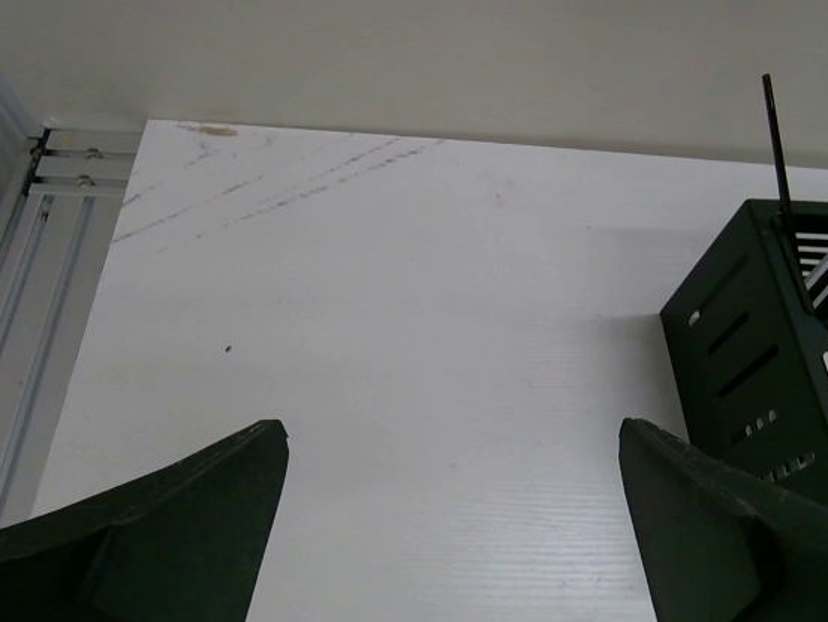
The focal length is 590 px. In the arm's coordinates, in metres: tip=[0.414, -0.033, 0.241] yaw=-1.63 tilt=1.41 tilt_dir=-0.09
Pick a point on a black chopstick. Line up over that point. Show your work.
Black chopstick: at (776, 150)
Going straight down, the gripper lands at: (411, 586)
Gap right in the image ≈ 0.178 m
Gap up in the image ≈ 0.193 m
Image right, in the arm's axes = (cos(yaw), sin(yaw)) = (cos(-1.63), sin(-1.63)) = (-0.059, -0.998)
Image up, in the arm's axes = (-sin(yaw), cos(yaw)) = (0.998, -0.059)
Move = gap right × image right + gap up × image up = 0.178 × (-0.059, -0.998) + 0.193 × (0.998, -0.059) = (0.182, -0.189) m
Goal = tip + move = (0.414, -0.033) + (0.182, -0.189) = (0.596, -0.222) m
Distance to move = √(0.182² + (-0.189)²) = 0.262 m
Lined up already (within 0.02 m)? 0.262 ≥ 0.02, so no
